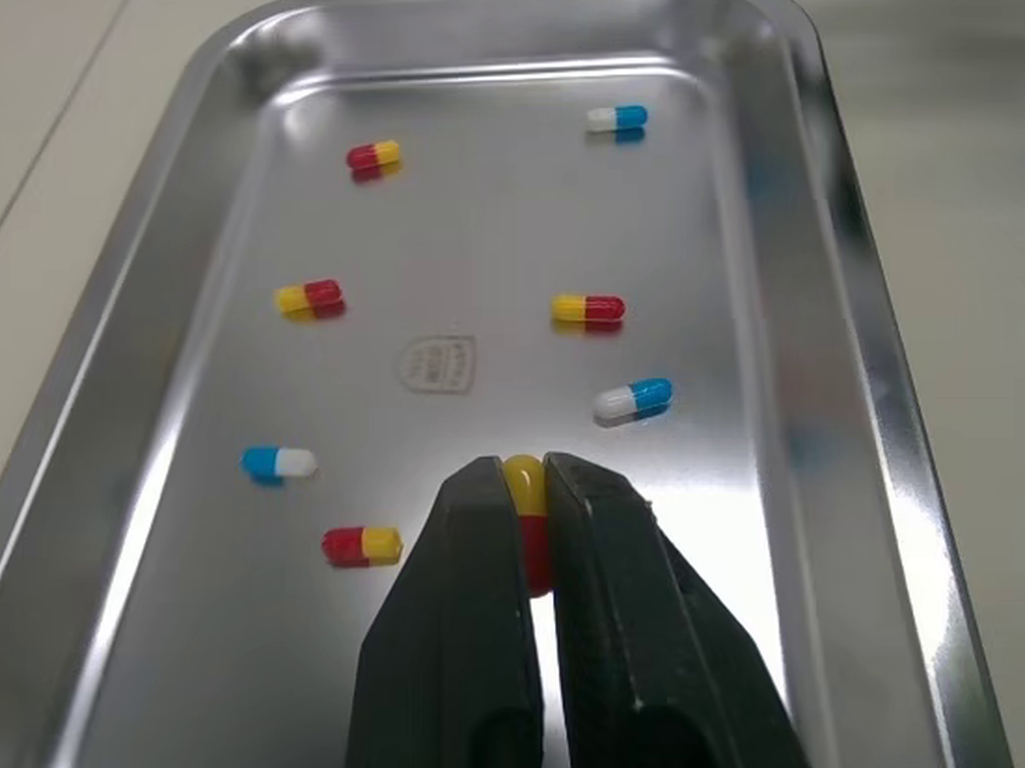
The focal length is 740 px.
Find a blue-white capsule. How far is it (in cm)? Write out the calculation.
Location: (610, 118)
Endpoints: (587, 122), (648, 114)
Apparent span = √((648 − 587)² + (122 − 114)²) = 62 px
Real span ≈ 2.0 cm
Distance = focal length × real span / apparent span = 740 × 2.0 / 62 = 23.9 cm
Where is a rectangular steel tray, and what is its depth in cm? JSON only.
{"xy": [133, 679], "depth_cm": 17.6}
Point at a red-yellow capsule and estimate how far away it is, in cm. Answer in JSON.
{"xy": [522, 468], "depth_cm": 10.1}
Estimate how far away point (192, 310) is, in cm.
23.4
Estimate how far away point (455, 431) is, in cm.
20.1
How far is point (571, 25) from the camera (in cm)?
26.5
